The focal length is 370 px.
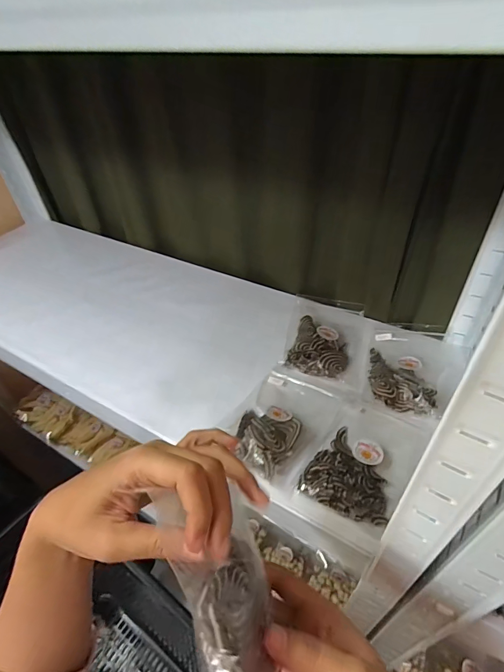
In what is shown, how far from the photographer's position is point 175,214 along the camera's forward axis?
647 mm

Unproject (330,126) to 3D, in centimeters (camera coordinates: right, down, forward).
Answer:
(8.6, -23.2, 40.9)

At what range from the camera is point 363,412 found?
414 millimetres

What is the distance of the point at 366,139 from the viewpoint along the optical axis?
39.6 centimetres

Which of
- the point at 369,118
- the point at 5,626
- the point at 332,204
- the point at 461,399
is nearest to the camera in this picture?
the point at 461,399

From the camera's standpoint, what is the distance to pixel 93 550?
19.2cm

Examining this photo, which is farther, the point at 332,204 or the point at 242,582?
the point at 332,204

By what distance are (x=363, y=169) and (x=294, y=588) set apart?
405 millimetres

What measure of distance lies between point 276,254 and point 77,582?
461 mm

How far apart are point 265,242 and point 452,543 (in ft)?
1.465

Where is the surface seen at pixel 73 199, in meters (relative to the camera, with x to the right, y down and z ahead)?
(-0.377, -0.287, 0.781)

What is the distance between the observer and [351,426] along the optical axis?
1.337 feet

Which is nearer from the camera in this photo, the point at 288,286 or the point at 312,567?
the point at 288,286

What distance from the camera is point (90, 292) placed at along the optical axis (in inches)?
26.54

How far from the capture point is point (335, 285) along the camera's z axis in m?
0.537

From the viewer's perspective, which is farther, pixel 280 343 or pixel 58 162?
pixel 58 162

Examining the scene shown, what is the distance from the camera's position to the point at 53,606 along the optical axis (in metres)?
0.237

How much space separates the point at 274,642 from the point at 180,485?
9.2 cm

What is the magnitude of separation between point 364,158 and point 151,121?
323mm

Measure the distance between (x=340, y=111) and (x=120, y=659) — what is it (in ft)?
3.109

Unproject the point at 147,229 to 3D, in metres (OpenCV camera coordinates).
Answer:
(-0.203, -0.206, 0.718)

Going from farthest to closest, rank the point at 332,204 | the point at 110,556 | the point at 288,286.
the point at 288,286, the point at 332,204, the point at 110,556

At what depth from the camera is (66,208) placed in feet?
2.649
